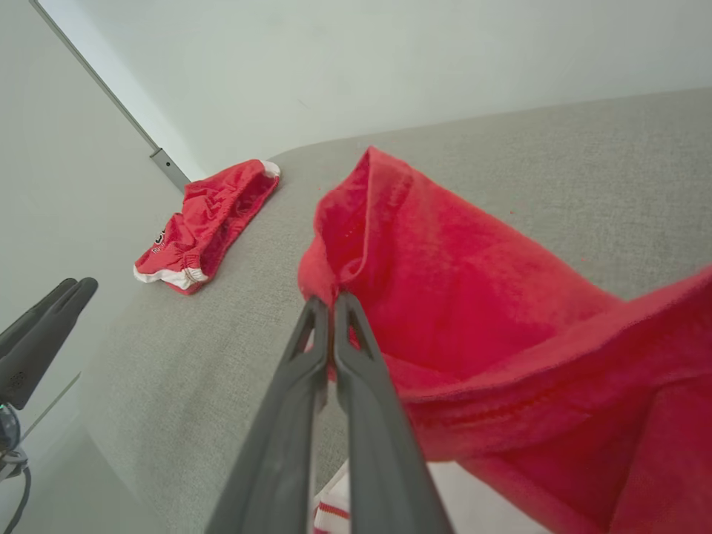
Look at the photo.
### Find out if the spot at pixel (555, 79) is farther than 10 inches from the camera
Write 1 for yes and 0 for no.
1

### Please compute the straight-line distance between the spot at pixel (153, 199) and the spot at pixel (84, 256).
approx. 9.9 inches

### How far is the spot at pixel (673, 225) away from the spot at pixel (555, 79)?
approx. 14.5 inches

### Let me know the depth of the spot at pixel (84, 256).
approx. 37.7 inches

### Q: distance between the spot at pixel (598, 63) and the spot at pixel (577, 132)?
approx. 9.0 inches

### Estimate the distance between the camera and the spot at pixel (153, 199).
approx. 42.5 inches

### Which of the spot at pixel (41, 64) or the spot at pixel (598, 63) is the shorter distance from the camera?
the spot at pixel (598, 63)

